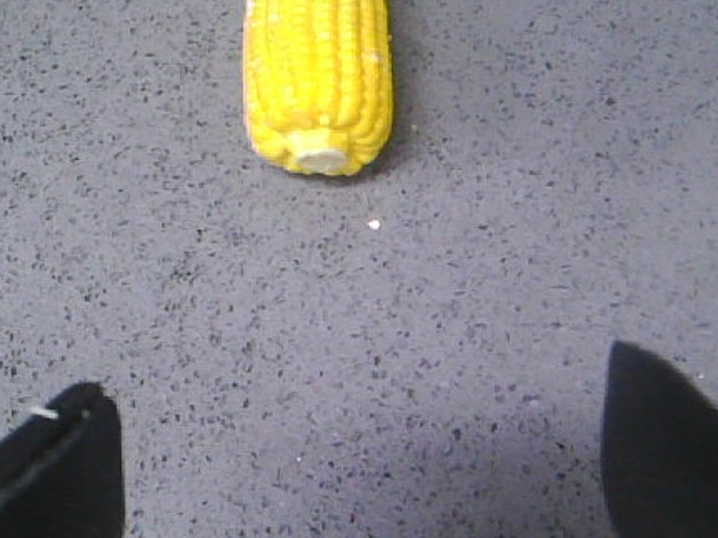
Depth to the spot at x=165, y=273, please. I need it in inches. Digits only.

10.9

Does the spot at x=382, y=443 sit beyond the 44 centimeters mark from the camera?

no

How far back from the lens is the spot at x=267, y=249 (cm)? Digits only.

28.1

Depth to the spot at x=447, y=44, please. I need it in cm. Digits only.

31.7

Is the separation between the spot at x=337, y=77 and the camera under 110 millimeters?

no

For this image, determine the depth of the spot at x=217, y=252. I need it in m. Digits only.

0.281

